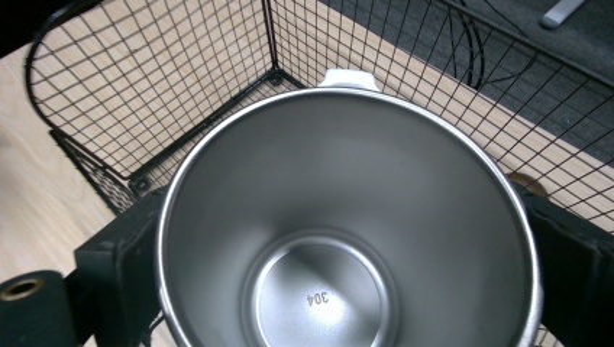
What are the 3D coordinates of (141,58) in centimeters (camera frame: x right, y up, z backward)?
(-20.2, 14.0, -38.2)

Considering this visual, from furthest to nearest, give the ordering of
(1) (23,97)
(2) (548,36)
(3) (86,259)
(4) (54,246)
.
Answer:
(2) (548,36)
(1) (23,97)
(4) (54,246)
(3) (86,259)

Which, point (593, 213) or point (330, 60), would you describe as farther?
point (330, 60)

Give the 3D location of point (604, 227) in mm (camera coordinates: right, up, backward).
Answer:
(265, -49, -278)

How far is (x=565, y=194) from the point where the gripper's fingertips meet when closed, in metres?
0.299

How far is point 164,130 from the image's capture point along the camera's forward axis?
33.0 cm

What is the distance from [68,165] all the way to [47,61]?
163mm

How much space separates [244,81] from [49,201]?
229 millimetres

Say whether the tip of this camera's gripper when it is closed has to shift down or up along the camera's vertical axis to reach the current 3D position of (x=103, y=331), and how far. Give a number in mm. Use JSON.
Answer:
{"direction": "down", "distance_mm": 23}

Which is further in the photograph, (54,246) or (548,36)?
(548,36)

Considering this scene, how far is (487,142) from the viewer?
0.321 m

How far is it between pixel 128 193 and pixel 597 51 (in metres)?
1.586

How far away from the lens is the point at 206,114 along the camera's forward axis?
1.129 ft

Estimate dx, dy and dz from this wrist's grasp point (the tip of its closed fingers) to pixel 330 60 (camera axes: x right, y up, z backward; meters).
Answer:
(0.020, 0.141, -0.260)

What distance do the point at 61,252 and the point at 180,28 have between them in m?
0.292

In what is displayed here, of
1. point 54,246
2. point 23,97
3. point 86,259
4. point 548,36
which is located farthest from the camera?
point 548,36

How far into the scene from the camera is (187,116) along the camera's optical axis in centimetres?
33.9

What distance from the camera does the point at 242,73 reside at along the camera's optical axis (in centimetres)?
35.2

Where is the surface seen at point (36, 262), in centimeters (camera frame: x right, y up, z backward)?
(-24.0, -8.0, -27.8)

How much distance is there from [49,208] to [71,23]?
0.265m

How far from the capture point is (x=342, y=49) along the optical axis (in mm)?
381

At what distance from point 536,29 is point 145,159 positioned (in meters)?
1.491

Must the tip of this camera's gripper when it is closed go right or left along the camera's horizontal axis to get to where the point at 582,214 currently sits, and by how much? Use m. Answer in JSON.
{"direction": "right", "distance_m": 0.244}

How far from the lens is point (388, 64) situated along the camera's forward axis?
367mm

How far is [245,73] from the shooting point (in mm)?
364

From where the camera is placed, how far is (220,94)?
35.5cm

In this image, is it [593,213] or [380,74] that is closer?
[593,213]
